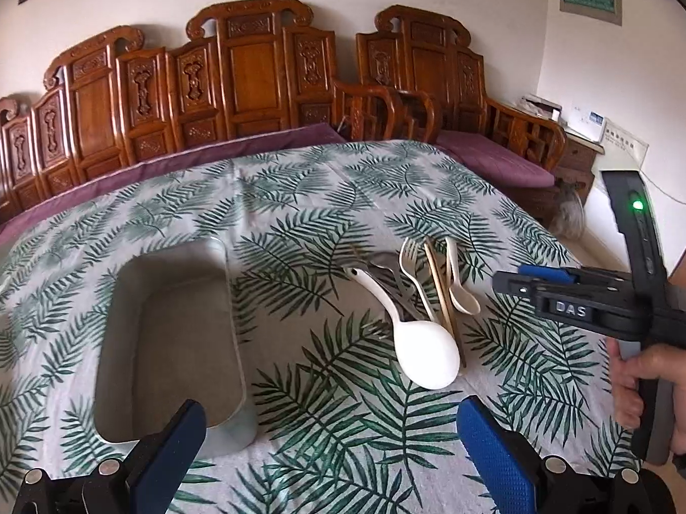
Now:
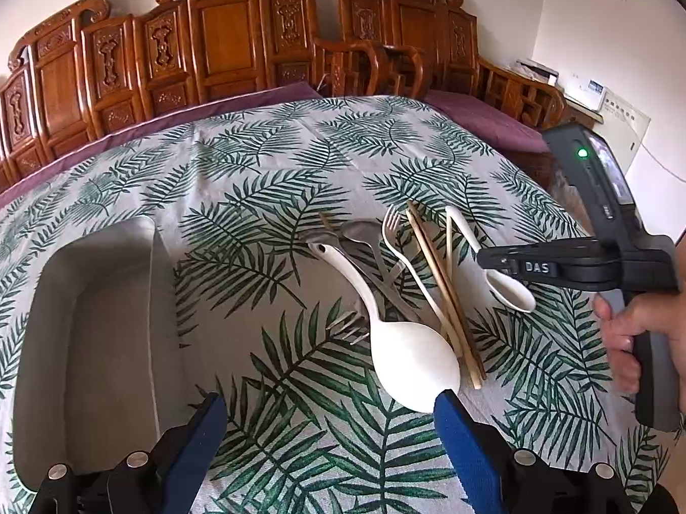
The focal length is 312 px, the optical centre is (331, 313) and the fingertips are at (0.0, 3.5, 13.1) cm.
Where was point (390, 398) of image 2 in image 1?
[409, 380]
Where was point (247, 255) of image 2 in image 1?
[294, 275]
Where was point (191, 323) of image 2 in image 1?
[251, 324]
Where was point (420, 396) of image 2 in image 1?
[431, 373]
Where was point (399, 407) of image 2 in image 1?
[415, 387]
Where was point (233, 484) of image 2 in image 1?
[288, 442]
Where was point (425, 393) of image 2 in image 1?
[435, 376]
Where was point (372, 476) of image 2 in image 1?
[396, 436]
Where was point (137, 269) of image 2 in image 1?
[199, 282]
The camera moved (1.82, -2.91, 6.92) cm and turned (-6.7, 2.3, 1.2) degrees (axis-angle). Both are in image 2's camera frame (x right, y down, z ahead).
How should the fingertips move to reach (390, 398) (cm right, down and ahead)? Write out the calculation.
In image 1: (409, 380)
Lens distortion: small
Without the rotation = (409, 380) rotated by (6.7, -2.3, -1.2) degrees = (396, 341)
Shift in y = 341 - 398 = -57 px
Pixels from centre = 341 - 313 = 28 px
Depth = (focal length × move down - pixels from centre × move ahead) / shift = (312 × (-2.91) - 28 × 6.92) / (-57) = (-907.92 - 193.76) / (-57) = -1101.68 / (-57) = 19.3 cm
Right of the camera ≈ 3.8 cm
Down from the camera ≈ 5.5 cm
Offset = (right, down, depth) - fingertips = (3.8, 5.5, 19.3) - (0.0, 3.5, 13.1) = (3.8, 2.0, 6.2) cm
Is that point where the fingertips would close? no
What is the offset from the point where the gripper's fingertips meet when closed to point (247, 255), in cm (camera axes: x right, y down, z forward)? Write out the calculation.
In image 1: (294, 275)
Lens distortion: too large to triangulate
Estimated depth ≈ 26.2 cm
Right of the camera ≈ -7.4 cm
Down from the camera ≈ -5.1 cm
Offset = (right, down, depth) - fingertips = (-7.4, -5.1, 26.2) - (0.0, 3.5, 13.1) = (-7.4, -8.6, 13.1) cm
Is that point where the fingertips would close? no
